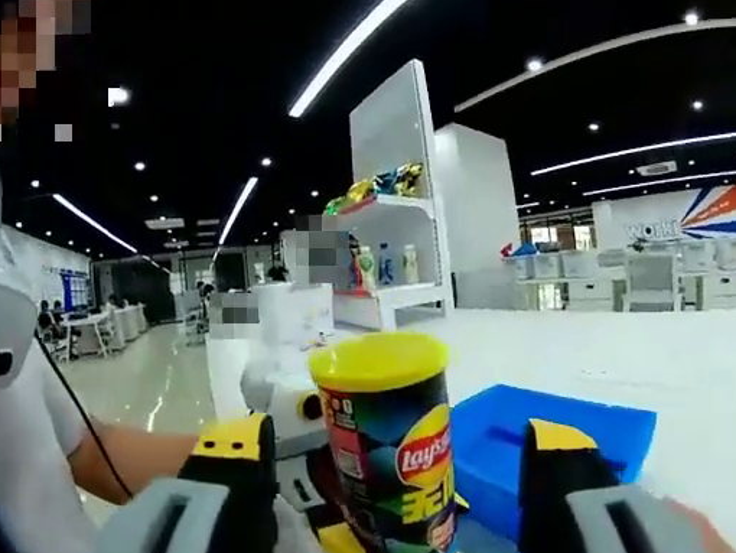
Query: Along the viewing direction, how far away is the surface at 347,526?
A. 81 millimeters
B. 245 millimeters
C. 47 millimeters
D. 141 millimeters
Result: D
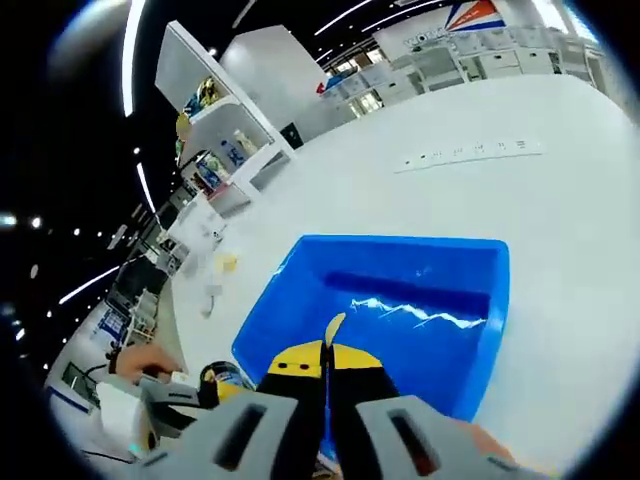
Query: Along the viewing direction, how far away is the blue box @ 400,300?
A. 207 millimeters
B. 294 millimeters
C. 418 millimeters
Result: A
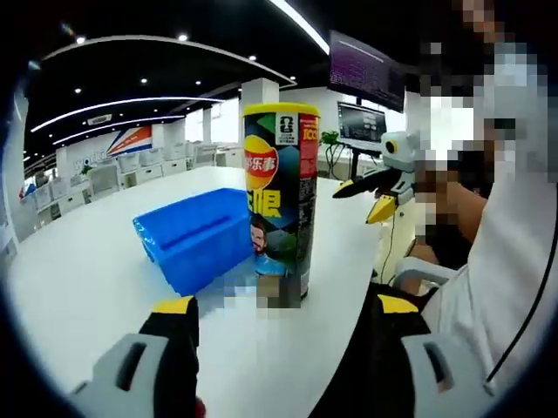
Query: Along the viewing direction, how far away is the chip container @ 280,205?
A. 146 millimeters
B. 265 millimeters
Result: A
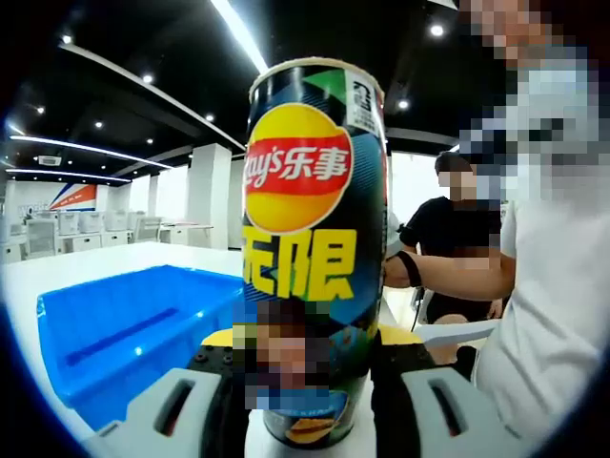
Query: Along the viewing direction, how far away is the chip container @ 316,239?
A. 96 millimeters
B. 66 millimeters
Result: B
